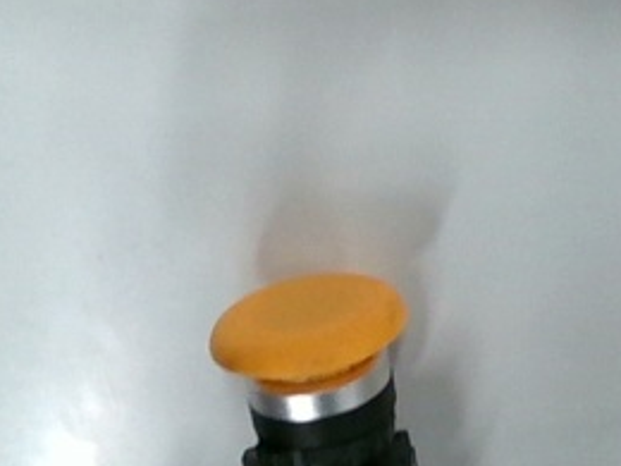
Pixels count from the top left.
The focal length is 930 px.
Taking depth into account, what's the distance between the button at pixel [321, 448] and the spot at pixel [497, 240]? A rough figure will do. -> 2 inches.
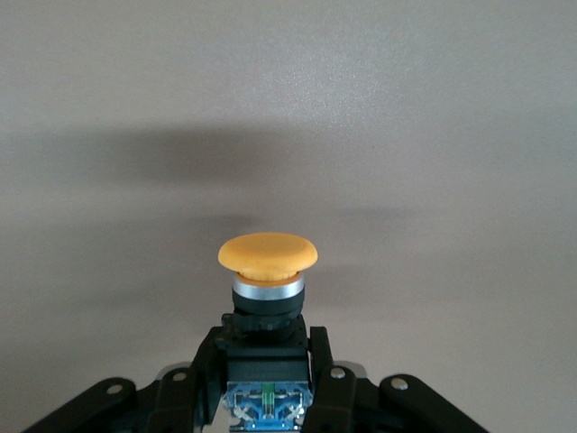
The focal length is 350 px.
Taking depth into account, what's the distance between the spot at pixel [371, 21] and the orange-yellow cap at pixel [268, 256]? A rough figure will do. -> 5 inches.
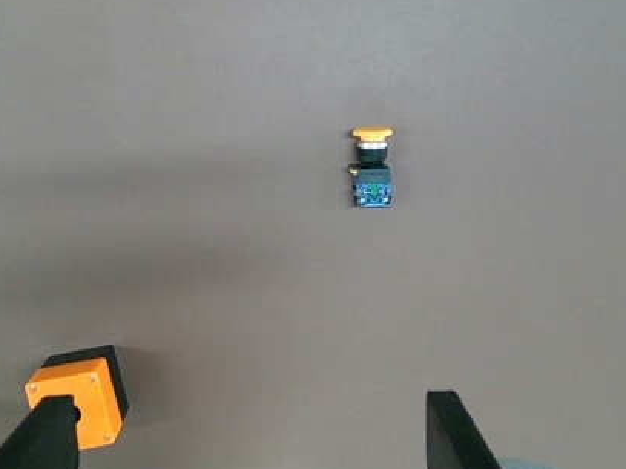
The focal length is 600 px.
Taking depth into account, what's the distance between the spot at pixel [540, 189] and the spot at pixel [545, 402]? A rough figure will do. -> 9 inches.
